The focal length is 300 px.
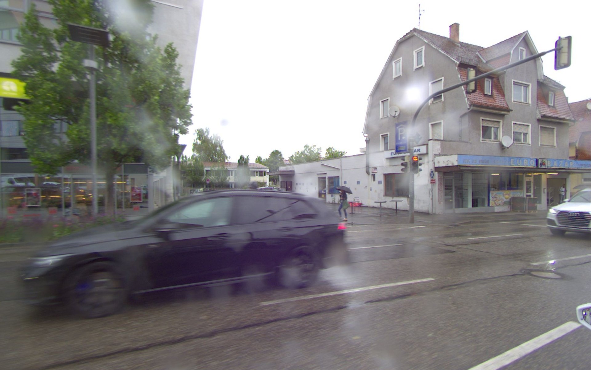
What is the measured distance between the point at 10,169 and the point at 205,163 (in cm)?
6376

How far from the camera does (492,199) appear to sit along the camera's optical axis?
20.6 m

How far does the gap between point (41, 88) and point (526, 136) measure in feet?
93.6

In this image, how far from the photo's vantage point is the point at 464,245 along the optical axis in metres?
8.29

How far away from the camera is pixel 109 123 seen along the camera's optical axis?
12426 mm

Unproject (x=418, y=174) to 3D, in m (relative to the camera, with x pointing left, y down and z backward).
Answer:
(-7.61, -0.78, -19.13)

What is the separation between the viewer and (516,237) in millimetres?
9884

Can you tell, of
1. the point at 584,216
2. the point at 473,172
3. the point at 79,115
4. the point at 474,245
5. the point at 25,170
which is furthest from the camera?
the point at 473,172

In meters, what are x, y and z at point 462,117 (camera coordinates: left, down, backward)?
(-10.61, -4.31, -19.53)

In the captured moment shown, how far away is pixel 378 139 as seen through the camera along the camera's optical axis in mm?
26856

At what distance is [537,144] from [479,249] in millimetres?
20645

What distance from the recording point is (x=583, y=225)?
10341 mm

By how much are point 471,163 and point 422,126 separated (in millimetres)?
5826

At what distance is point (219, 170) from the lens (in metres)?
76.2

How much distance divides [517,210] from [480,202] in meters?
2.43

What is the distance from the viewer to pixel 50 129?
12343 millimetres

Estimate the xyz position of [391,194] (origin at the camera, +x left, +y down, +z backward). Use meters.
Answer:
(-6.62, 0.49, -21.30)

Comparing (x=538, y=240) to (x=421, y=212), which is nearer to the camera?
(x=538, y=240)

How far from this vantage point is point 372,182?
23236mm

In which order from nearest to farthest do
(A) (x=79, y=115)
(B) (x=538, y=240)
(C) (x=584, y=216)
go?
(B) (x=538, y=240) < (C) (x=584, y=216) < (A) (x=79, y=115)

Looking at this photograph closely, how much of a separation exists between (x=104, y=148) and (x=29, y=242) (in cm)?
583

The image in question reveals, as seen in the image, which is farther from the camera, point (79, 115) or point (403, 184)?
point (403, 184)
